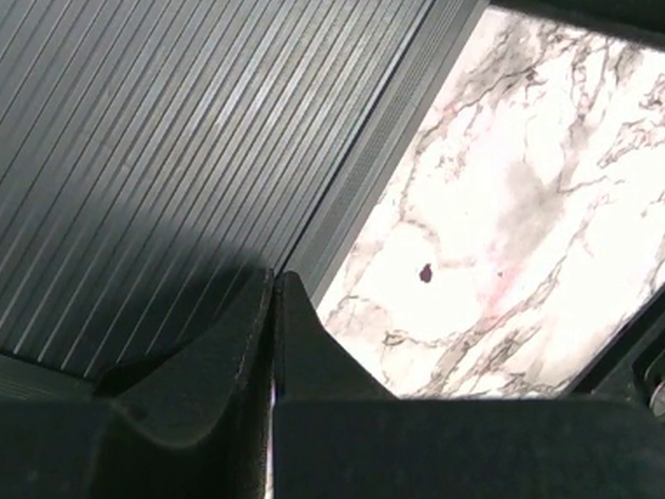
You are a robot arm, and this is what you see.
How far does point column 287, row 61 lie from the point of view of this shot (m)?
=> 0.139 meters
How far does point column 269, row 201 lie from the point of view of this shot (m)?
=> 0.149 meters
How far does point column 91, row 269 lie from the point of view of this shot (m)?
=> 0.132 meters
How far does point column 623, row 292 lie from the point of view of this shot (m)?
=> 0.417 meters
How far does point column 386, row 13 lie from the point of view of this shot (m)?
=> 0.147 meters
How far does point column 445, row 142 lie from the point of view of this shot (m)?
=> 0.303 meters
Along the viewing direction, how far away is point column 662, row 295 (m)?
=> 0.447 meters
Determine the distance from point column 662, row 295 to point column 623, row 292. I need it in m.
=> 0.048 meters
